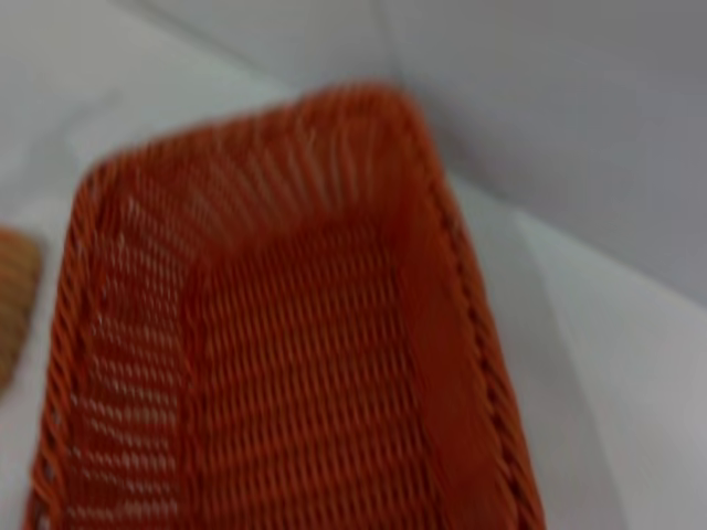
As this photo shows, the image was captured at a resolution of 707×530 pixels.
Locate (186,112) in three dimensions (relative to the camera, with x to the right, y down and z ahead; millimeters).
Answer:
(-157, -139, 605)

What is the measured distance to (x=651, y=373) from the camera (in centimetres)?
37.3

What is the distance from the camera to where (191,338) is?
45.4 cm

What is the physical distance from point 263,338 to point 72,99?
371 mm

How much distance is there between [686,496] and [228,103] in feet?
1.516

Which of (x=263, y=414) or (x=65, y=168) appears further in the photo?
(x=65, y=168)

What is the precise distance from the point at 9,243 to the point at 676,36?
0.465m

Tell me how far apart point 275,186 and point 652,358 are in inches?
10.18

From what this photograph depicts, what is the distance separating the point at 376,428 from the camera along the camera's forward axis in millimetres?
395

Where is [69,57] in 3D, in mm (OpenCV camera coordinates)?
(-303, -217, 702)

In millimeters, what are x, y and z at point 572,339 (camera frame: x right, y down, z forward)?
(124, 43, 393)

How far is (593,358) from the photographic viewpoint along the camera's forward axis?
38.5 centimetres

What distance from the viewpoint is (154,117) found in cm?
61.2

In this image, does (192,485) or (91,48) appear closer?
(192,485)

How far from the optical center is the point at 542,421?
0.374 m

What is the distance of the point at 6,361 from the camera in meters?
0.473

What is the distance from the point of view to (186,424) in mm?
425

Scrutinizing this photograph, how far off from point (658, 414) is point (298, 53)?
0.353 meters

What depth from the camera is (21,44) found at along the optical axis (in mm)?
735

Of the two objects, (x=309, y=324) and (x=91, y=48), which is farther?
(x=91, y=48)

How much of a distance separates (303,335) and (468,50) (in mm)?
204
